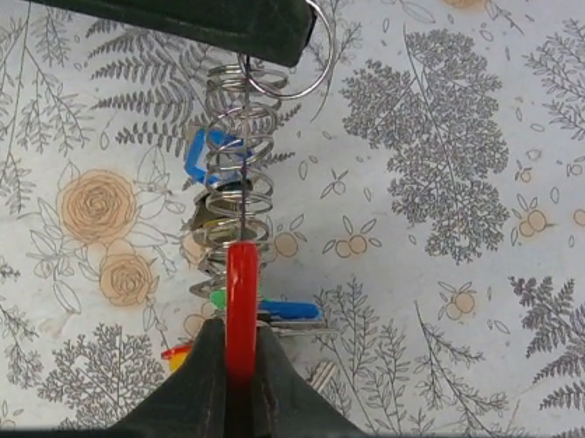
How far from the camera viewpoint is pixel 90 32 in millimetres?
301

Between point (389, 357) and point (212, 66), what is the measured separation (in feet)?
0.59

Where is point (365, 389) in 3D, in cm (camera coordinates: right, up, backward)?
(3.6, -8.3, -26.4)

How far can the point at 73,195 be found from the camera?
0.902ft

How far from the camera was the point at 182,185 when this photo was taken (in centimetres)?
28.2

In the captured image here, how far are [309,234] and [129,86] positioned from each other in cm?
12.5

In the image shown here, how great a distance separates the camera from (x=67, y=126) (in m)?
0.28

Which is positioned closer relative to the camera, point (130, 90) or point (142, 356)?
point (142, 356)

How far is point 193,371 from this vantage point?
0.10m

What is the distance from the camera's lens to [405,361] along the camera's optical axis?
27.0 centimetres

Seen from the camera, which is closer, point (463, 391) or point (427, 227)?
point (463, 391)

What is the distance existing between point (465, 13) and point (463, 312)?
170 mm

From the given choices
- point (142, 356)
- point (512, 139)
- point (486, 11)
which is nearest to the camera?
point (142, 356)

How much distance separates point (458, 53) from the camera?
320 millimetres

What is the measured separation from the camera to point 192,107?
295 millimetres

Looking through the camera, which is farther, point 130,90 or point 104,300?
point 130,90

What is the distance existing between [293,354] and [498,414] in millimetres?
104

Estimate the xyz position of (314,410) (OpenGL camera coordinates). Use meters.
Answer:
(0.004, -0.031, -0.087)

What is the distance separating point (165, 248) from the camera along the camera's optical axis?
27.2 cm

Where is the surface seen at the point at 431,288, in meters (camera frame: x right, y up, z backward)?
(0.070, -0.036, -0.281)

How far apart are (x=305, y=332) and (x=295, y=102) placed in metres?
0.12

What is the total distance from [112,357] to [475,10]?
0.898ft

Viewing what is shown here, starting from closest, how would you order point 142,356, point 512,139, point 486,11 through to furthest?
1. point 142,356
2. point 512,139
3. point 486,11
